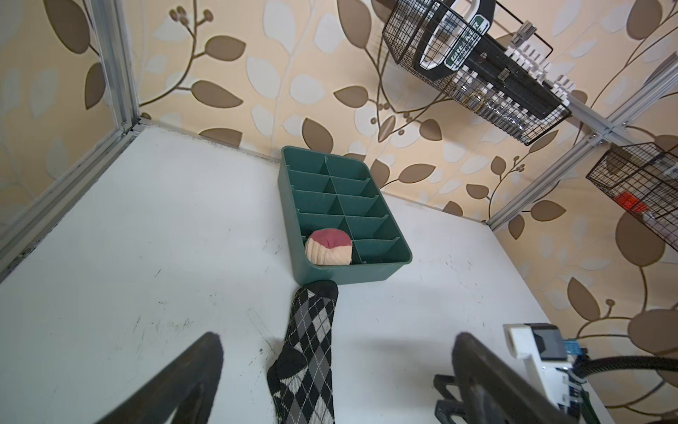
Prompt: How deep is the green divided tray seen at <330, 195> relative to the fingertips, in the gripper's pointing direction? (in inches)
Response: Roughly 16.8 inches ahead of the tips.

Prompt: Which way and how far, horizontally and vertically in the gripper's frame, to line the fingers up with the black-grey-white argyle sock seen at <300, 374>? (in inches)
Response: Move 2.1 inches to the left and 10.0 inches down.

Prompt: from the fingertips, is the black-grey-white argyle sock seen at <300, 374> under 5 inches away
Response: no

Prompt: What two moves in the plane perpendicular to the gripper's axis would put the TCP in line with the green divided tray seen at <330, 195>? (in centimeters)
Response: In the gripper's frame, pointing the fingers straight at the green divided tray seen at <330, 195> calls for a shift of 1.3 centimeters to the left and 11.8 centimeters down.

